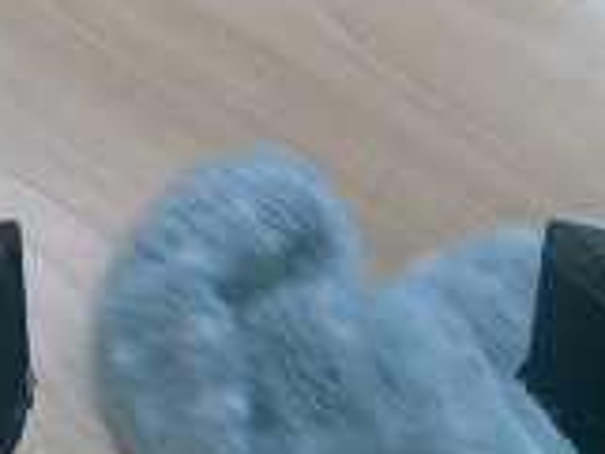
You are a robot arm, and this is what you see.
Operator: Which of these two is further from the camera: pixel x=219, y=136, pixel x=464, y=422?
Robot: Pixel x=219, y=136, it's more distant.
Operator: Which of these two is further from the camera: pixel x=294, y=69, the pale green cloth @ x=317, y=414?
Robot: Pixel x=294, y=69, it's more distant.
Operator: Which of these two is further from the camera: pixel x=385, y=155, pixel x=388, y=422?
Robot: Pixel x=385, y=155, it's more distant.
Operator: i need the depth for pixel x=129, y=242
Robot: It's 7.8 in away.
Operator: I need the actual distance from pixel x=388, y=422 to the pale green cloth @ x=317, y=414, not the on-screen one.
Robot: Best guess: 0.6 in.
